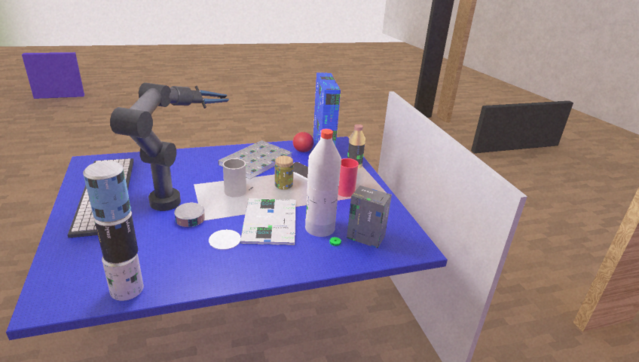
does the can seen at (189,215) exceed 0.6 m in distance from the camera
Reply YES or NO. YES.
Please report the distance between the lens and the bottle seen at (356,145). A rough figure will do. I'd estimate 1.6 m.
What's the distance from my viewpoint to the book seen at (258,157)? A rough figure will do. Maybe 1.6 m.
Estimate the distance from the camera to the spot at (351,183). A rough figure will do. 1.5 m, roughly.
